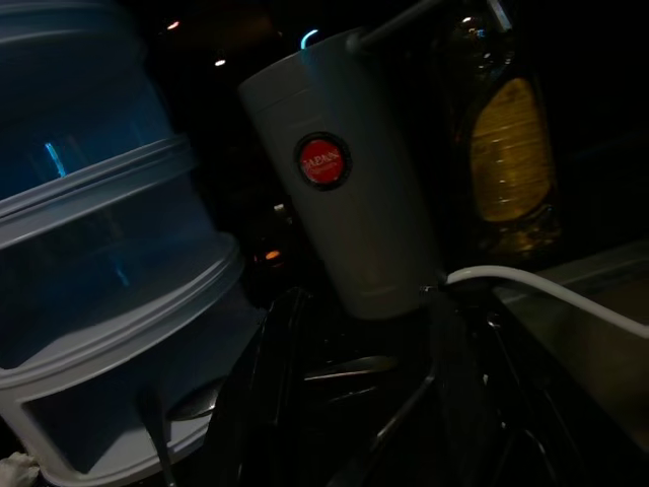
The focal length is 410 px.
Distance of the spot at 442,399 from the lens, in meters? Number only. 0.077
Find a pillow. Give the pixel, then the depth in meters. No pillow in view
How far does the camera sit from the spot at 198,302, in meters? Number only. 0.310
Locate a yellow soap bottle with one point. 512,152
Estimate depth: the grey canister. [meters] Number only. 0.344
Let me know the depth of the stacked white container near 92,264. [meters] Number only. 0.416
